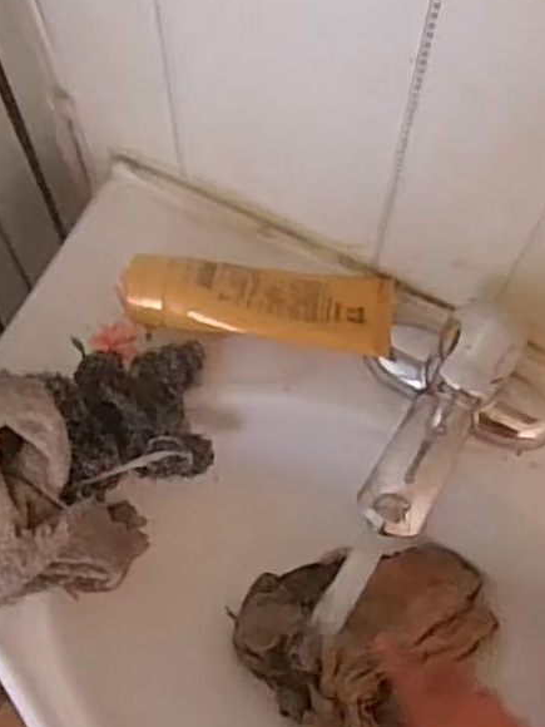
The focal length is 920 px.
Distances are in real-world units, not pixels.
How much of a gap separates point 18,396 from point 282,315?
0.180 meters

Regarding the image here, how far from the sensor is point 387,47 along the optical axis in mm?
463

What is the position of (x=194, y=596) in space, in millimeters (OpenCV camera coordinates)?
(-59, 178, 685)

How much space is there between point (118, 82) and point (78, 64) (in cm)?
3.4

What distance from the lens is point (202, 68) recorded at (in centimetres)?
56.5

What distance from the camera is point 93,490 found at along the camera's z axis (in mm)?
589

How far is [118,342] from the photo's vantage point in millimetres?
653

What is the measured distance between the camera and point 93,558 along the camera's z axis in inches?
22.87

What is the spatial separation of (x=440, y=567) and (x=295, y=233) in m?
0.267

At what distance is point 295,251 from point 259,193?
0.053 metres

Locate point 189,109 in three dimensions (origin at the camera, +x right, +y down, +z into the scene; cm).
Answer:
(-5.3, -16.0, 60.6)

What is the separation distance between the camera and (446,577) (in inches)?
26.34

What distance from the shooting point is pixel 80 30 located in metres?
0.599

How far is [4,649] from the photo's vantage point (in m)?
0.568

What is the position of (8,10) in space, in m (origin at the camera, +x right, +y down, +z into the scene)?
(-0.161, -0.212, 0.580)

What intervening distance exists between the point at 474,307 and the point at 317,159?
14.4 centimetres

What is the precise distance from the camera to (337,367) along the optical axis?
639 mm

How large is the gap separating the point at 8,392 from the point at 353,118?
26.0 cm
